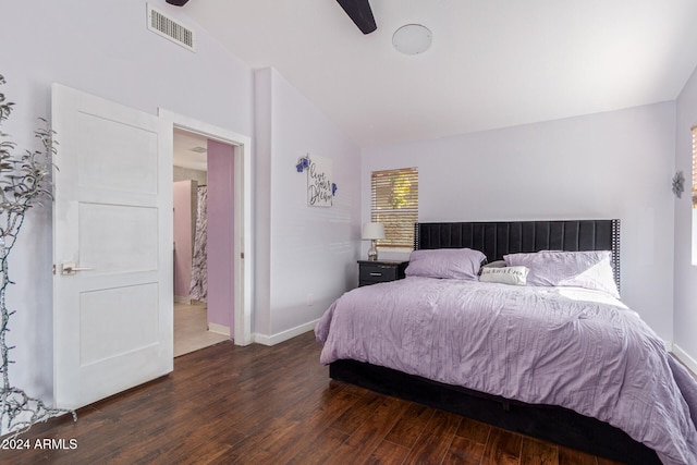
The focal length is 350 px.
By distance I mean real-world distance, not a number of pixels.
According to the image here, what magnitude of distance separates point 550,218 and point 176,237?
5393 mm

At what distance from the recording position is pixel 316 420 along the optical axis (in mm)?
2156

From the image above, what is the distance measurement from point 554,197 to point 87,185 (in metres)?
4.33

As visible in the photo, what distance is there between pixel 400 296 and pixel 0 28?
294 centimetres

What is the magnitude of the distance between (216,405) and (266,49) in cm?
310

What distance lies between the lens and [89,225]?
2.33 meters

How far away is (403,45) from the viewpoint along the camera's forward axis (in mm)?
3057

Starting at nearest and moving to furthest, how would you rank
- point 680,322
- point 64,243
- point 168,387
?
point 64,243 < point 168,387 < point 680,322

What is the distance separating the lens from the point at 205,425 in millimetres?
2100

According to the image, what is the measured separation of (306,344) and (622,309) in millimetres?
2664

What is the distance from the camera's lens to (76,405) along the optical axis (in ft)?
7.38

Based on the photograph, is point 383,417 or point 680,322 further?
point 680,322

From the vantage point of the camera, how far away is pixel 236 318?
142 inches

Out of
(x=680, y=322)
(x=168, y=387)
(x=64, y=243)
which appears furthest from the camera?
(x=680, y=322)

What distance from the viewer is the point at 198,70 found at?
3.13 m

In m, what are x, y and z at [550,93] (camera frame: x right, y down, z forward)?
(2.00, -1.38, 3.45)

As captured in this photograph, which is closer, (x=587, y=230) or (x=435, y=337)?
(x=435, y=337)

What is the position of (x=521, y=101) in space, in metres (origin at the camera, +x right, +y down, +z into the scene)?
(1.81, -1.37, 3.65)

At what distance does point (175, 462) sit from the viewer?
176 centimetres

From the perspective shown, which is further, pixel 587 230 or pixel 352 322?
pixel 587 230

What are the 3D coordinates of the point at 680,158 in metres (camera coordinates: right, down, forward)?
(3.06, -0.68, 3.22)

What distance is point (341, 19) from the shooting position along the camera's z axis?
9.48ft

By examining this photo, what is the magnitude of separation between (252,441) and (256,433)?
0.08m
